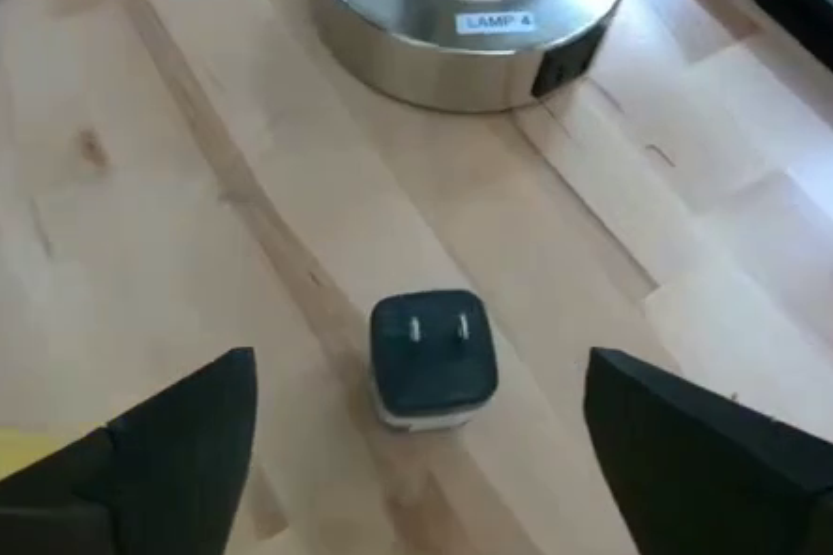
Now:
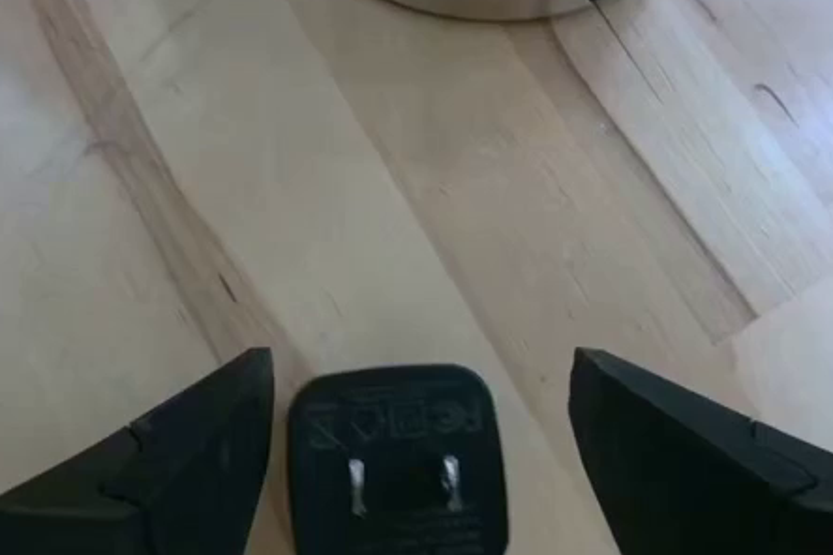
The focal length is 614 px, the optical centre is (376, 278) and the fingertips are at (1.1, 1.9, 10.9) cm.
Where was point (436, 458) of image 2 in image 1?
[456, 333]
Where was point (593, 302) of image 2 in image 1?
[551, 279]
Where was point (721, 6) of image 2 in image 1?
[622, 98]
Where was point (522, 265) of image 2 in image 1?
[504, 258]
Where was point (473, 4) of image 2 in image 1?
[461, 103]
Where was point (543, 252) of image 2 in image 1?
[517, 251]
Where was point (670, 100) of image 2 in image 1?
[593, 158]
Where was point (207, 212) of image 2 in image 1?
[298, 233]
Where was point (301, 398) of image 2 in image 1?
[377, 309]
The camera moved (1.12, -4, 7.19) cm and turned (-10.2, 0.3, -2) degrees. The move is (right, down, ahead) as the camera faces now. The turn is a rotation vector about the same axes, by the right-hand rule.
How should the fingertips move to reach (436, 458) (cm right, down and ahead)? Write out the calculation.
Match in image 1: (456, 333)
Lens distortion: small
Corrected for the turn = (456, 333) rotated by (10.2, -0.3, 2) degrees = (453, 226)
Parallax in y = 226 - 458 = -232 px
Pixels from centre = 226 - 278 = -52 px
Depth = (focal length × move down - pixels from centre × move ahead) / parallax = (614 × (-4) - (-52) × 7.19) / (-232) = (-2456 - (-373.88)) / (-232) = -2082.12 / (-232) = 9.0 cm
Right of the camera = (x - centre x) × depth / focal length = (436 - 376) × 9.0 / 614 = 0.9 cm
Down from the camera = (y - centre y) × depth / focal length = (458 - 278) × 9.0 / 614 = 2.6 cm
From the fingertips = (right, down, depth) - fingertips = (0.9, 2.6, 9.0) - (1.1, 1.9, 10.9) = (-0.2, 0.7, -1.9) cm
Between the fingers? yes
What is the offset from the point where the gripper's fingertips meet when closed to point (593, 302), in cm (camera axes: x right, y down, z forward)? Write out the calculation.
Match in image 1: (551, 279)
Lens distortion: small
Corrected for the turn = (551, 279) rotated by (10.2, -0.3, 2) degrees = (552, 175)
Parallax in y = 175 - 302 = -127 px
Pixels from centre = 175 - 278 = -103 px
Depth = (focal length × move down - pixels from centre × move ahead) / parallax = (614 × (-4) - (-103) × 7.19) / (-127) = (-2456 - (-740.57)) / (-127) = -1715.43 / (-127) = 13.5 cm
Right of the camera = (x - centre x) × depth / focal length = (593 - 376) × 13.5 / 614 = 4.8 cm
Down from the camera = (y - centre y) × depth / focal length = (302 - 278) × 13.5 / 614 = 0.5 cm
From the fingertips = (right, down, depth) - fingertips = (4.8, 0.5, 13.5) - (1.1, 1.9, 10.9) = (3.7, -1.4, 2.6) cm
Between the fingers? no
